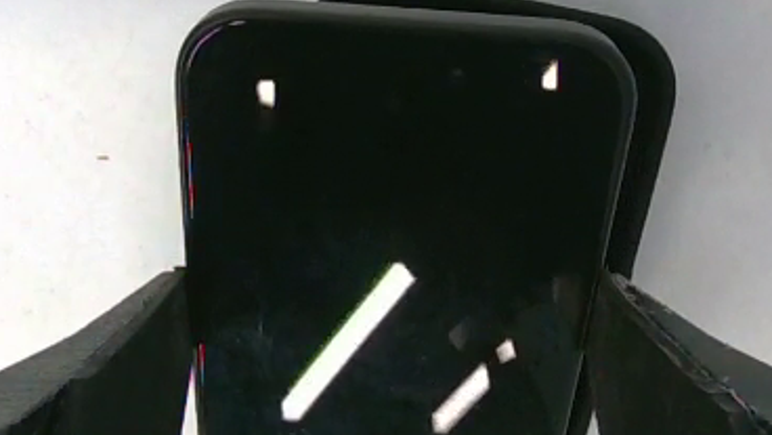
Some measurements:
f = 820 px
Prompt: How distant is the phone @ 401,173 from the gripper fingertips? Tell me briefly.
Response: The gap from the gripper tips to the phone @ 401,173 is around 1.0 in.

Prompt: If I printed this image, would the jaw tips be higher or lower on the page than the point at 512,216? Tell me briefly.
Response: The jaw tips are lower in the image.

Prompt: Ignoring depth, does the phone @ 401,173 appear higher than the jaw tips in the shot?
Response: Yes.

